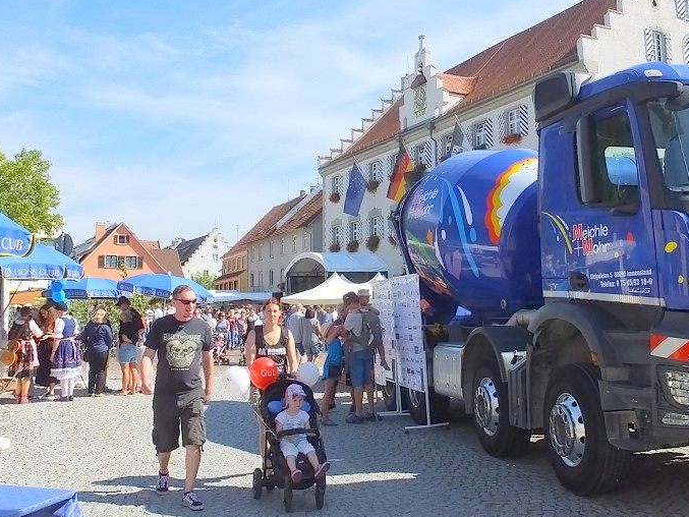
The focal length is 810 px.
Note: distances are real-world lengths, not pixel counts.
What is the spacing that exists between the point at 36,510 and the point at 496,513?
3.68 m

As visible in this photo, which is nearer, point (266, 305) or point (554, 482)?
point (554, 482)

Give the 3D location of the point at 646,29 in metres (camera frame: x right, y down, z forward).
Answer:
(12.05, -9.15, 31.34)

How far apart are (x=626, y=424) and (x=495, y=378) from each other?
7.94ft

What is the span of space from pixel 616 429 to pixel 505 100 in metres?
29.0

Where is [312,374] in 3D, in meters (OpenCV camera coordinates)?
(-0.27, 1.01, 7.19)

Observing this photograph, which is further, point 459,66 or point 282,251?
point 282,251

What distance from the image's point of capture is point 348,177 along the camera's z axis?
46.3 metres

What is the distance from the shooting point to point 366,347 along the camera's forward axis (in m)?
11.2

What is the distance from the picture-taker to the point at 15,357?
14.7 m

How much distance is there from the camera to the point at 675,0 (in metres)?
32.5

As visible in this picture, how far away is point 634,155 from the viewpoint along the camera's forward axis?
577 cm

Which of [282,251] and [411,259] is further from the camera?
[282,251]

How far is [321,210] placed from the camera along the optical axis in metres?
52.5

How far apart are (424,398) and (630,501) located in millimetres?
4442

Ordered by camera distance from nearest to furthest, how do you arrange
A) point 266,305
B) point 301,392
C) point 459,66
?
point 301,392 < point 266,305 < point 459,66

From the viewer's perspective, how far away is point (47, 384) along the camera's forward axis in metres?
15.6

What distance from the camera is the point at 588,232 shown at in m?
6.37

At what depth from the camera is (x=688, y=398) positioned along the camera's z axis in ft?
17.0

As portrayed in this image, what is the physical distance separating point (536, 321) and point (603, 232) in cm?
112

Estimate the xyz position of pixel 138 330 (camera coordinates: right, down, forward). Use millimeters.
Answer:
(-4018, 1401, 16254)

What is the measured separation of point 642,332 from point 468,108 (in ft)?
101

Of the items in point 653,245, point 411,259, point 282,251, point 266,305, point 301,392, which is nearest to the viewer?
point 653,245
